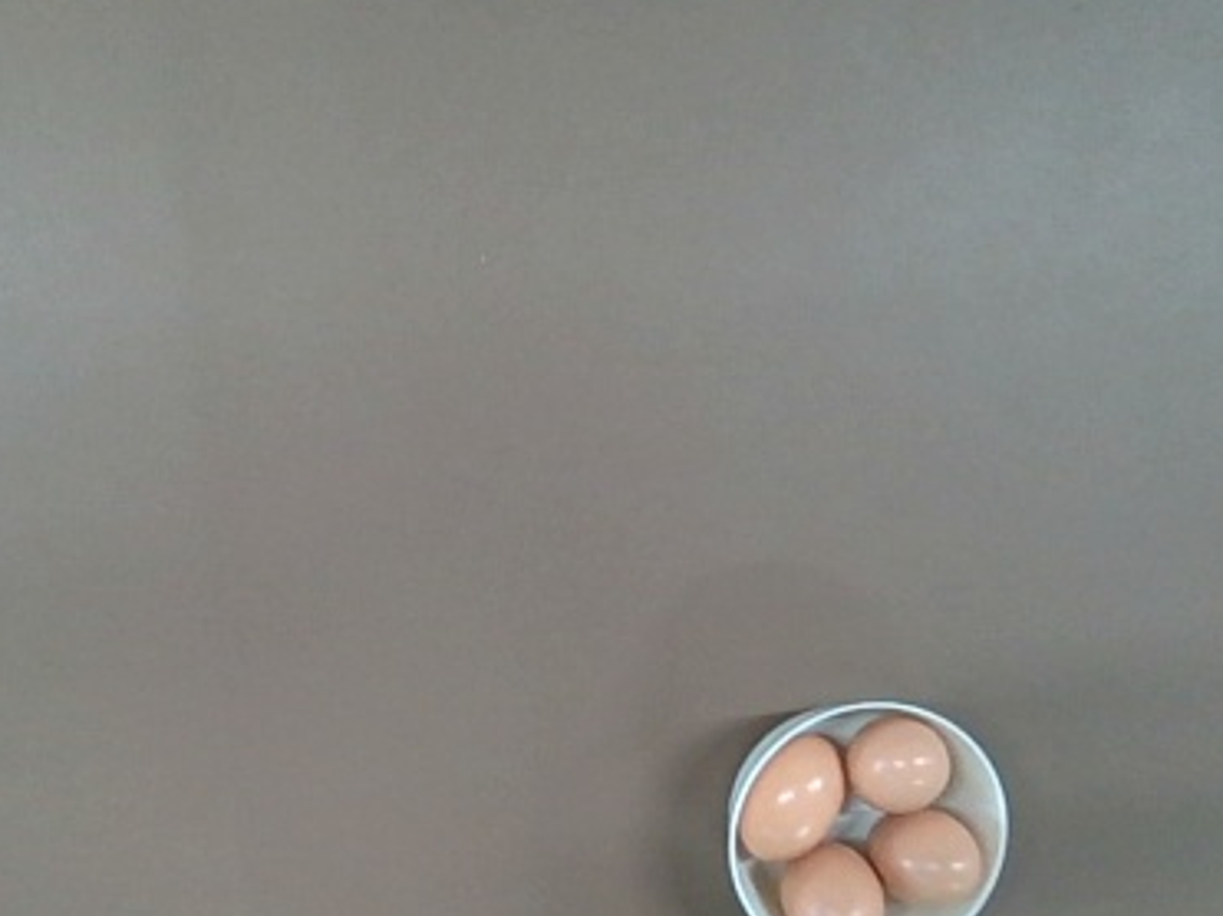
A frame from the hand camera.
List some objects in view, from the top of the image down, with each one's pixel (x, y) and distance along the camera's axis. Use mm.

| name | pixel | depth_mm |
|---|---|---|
| brown egg | [898, 762] | 531 |
| brown egg | [796, 799] | 538 |
| brown egg | [927, 855] | 536 |

